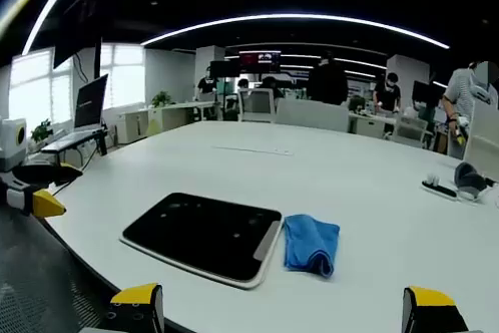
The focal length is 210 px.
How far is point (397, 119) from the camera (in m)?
2.332
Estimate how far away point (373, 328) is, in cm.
16.3
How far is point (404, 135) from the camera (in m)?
2.387
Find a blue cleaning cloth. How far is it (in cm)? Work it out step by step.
Location: (313, 239)
Opposite edges: (286, 241), (336, 249)
Size in pixels = √((336 − 286)² + (249 − 241)²) = 51 px
Real size ≈ 6.6 cm
Depth = focal length × real size / size in pixels = 210 × 6.6 / 51 = 27.2 cm
